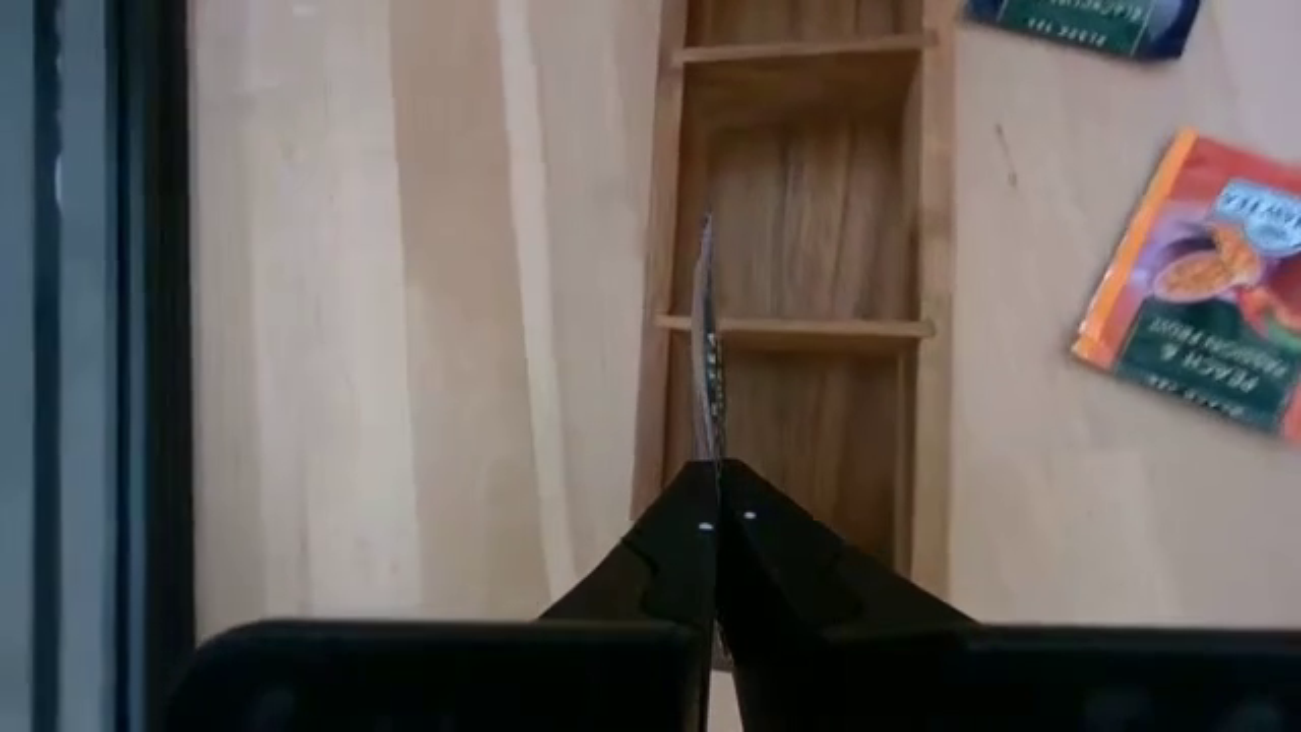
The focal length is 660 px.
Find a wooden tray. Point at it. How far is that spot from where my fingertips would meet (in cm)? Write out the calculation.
Where the fingertips would meet: pixel (717, 488), depth ≈ 11.0 cm
Wooden tray: pixel (806, 82), depth ≈ 18.9 cm
Forward = object depth - fingertip depth = 18.9 - 11.0 = 7.9 cm
Right of the fingertips ≈ 3.3 cm
Down from the fingertips ≈ -10.3 cm
Total distance = √(forward² + right² + down²) = √(7.9² + 3.3² + (-10.3)²) = 13.4 cm
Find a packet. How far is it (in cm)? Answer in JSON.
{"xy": [1190, 328], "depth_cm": 18.8}
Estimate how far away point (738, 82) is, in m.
0.188
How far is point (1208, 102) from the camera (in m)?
0.198
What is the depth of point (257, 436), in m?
0.257
